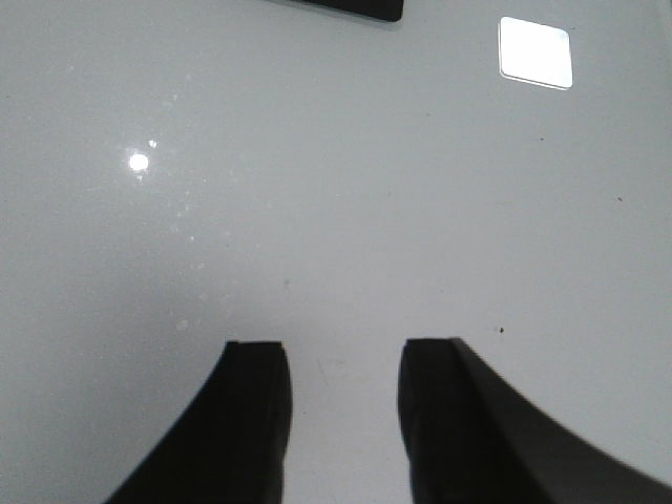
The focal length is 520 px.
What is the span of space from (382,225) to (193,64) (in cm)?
19.2

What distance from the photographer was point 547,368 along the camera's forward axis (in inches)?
13.79

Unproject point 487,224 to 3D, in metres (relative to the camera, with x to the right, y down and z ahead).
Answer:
(0.116, -0.012, 0.389)

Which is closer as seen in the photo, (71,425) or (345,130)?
(71,425)

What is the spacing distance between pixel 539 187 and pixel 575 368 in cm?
14.1

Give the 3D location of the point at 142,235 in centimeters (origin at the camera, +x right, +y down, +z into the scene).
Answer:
(-12.4, -0.3, 33.9)

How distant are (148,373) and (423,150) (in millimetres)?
254

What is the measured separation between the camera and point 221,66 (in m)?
0.405

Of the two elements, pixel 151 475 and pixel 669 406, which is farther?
pixel 669 406

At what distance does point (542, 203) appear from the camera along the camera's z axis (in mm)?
405

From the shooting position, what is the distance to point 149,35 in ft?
1.330

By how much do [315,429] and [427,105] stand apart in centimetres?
26.7

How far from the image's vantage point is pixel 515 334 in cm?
35.6

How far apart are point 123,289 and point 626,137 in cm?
42.0

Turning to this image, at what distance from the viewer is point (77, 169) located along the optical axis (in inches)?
13.77

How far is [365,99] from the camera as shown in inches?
16.43

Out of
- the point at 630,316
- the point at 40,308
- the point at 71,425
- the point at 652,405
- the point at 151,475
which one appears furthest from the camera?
the point at 630,316

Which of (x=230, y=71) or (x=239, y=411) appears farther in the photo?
(x=230, y=71)

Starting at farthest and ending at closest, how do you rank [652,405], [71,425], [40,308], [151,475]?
1. [652,405]
2. [40,308]
3. [71,425]
4. [151,475]

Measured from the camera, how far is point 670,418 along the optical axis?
0.351 meters

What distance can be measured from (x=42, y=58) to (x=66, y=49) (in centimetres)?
1.8

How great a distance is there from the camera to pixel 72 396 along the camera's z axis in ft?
0.965

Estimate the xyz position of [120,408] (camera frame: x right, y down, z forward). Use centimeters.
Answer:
(-12.1, 9.6, 29.6)
